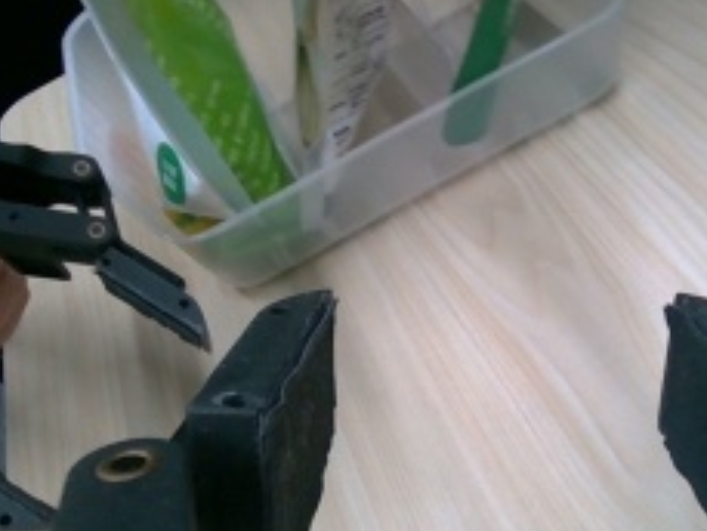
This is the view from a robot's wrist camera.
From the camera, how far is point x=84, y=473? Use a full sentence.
The estimated depth of point x=84, y=473 from the camera is 2.7 inches.
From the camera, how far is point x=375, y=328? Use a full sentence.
The estimated depth of point x=375, y=328 from the camera is 11.2 inches.
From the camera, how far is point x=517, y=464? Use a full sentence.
The estimated depth of point x=517, y=464 from the camera is 8.9 inches.
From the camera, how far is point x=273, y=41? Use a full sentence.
The estimated depth of point x=273, y=41 from the camera is 14.9 inches.
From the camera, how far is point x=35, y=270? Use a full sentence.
The estimated depth of point x=35, y=270 from the camera is 9.6 inches.
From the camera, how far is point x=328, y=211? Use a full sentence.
The estimated depth of point x=328, y=211 from the camera is 11.7 inches.
